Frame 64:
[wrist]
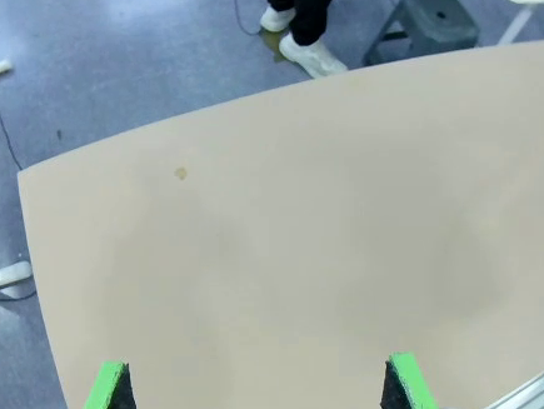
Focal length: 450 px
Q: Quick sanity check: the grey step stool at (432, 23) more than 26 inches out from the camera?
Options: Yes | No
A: Yes
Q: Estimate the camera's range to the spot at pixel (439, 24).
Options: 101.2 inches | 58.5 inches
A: 58.5 inches
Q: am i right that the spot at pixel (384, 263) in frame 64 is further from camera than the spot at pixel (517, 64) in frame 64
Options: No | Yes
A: No
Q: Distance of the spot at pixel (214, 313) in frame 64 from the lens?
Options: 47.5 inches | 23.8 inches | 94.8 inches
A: 23.8 inches
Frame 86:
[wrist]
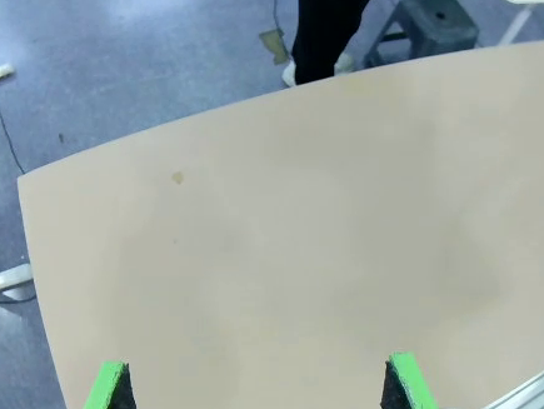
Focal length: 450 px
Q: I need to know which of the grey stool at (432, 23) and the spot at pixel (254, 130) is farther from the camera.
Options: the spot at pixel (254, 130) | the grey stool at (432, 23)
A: the grey stool at (432, 23)
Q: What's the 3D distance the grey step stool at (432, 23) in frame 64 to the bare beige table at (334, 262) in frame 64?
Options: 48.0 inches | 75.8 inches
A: 48.0 inches
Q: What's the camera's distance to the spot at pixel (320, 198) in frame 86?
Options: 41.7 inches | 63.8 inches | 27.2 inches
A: 27.2 inches
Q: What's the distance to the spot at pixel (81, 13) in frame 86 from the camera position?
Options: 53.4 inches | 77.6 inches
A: 77.6 inches
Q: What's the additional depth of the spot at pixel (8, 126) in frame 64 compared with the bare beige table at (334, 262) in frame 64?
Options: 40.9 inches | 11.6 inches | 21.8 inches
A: 40.9 inches
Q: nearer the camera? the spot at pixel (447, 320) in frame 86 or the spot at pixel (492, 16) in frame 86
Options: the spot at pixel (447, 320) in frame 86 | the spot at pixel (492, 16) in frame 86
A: the spot at pixel (447, 320) in frame 86
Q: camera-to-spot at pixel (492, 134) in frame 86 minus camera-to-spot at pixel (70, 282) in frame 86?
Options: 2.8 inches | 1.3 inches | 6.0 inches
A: 6.0 inches
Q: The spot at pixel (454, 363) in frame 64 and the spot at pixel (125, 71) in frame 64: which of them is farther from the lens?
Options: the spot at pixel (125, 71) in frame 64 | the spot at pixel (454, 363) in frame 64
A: the spot at pixel (125, 71) in frame 64
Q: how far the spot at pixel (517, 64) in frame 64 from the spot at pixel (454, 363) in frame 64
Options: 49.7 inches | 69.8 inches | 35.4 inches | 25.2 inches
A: 25.2 inches
